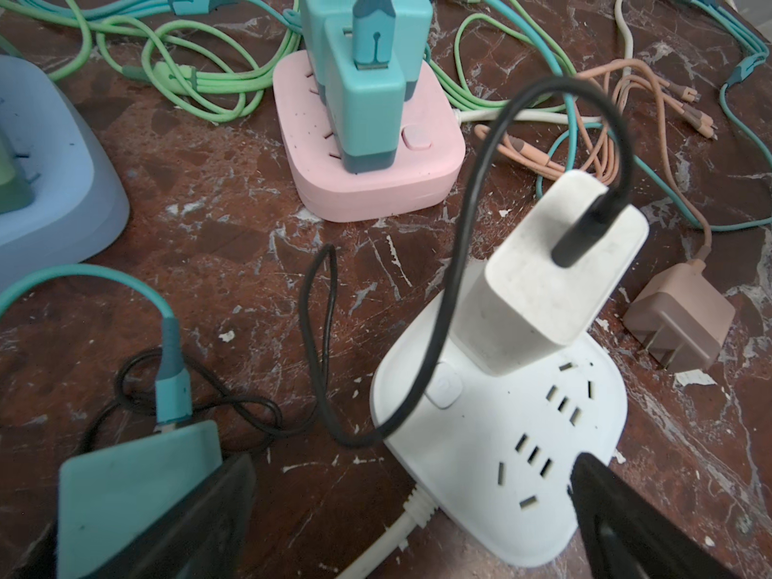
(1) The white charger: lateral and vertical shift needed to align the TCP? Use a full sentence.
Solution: The end effector points straight at the white charger after shifting 4.1 centimeters to the right and 4.8 centimeters up.
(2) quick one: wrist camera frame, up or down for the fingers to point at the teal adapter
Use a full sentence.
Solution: To line up on the teal adapter, the camera view shows the gripper should go down.
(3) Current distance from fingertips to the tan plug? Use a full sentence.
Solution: Measured at the fingertips, my distance to the tan plug is 16.6 centimeters.
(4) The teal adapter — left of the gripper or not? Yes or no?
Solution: Yes.
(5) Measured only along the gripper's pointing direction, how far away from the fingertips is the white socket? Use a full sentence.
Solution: Along where the gripper points, the separation between its tips and the white socket is 2.6 centimeters.
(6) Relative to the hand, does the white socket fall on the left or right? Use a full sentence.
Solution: In this image, the white socket sits on the gripper's right.
